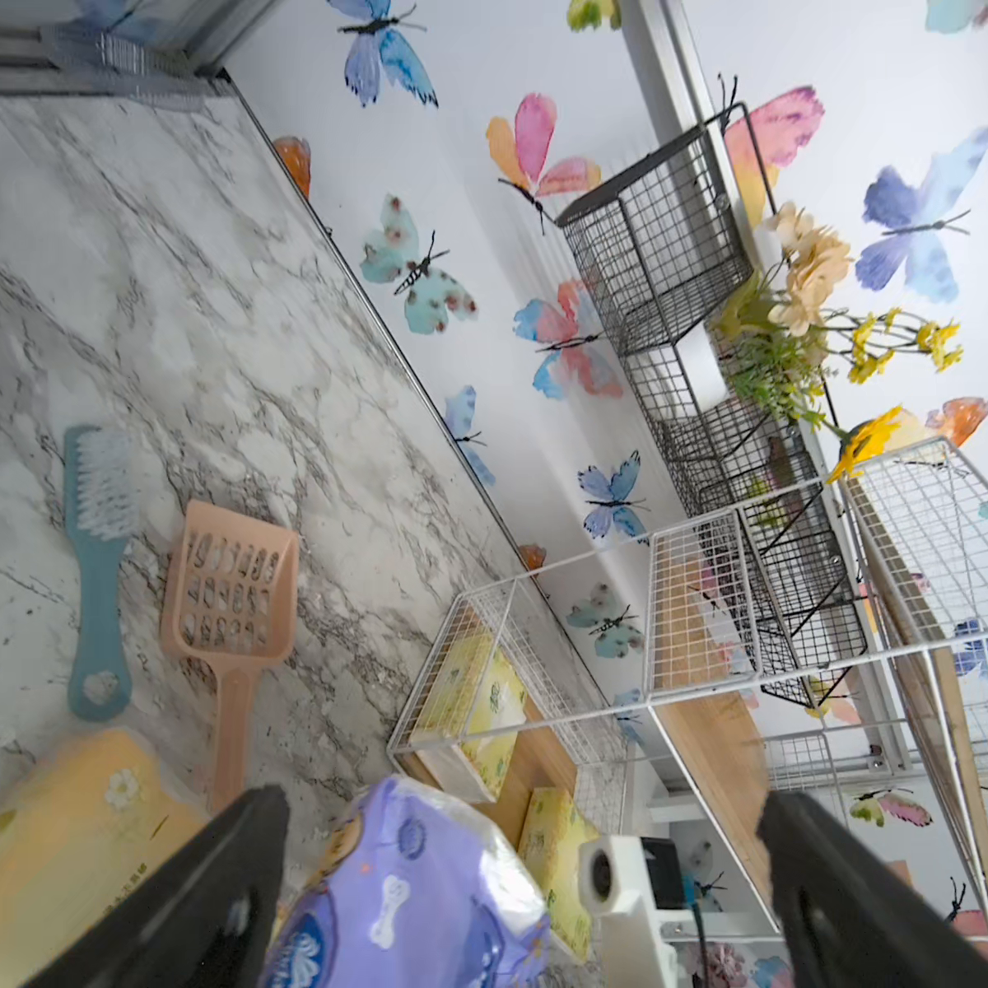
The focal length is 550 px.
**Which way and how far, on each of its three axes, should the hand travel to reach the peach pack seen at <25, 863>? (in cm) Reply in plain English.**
About 20.8 cm to the left, 14.1 cm down and 8.1 cm forward.

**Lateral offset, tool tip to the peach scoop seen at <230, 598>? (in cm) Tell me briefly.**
Looks like 20.7 cm to the left.

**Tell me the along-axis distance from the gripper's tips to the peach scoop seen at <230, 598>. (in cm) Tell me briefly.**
26.0 cm in the pointing direction.

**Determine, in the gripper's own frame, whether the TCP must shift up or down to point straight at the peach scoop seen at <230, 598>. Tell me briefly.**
Move the gripper down.

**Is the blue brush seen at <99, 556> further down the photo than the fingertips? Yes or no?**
No.

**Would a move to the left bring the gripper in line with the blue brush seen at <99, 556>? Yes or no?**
yes

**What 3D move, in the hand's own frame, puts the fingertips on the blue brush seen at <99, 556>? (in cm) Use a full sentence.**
It's 25.0 cm to the left, 8.6 cm down and 21.6 cm forward.

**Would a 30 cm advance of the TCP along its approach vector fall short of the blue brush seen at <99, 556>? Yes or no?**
no

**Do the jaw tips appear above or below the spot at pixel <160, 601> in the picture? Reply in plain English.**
In the picture, the jaw tips are below the spot at pixel <160, 601>.

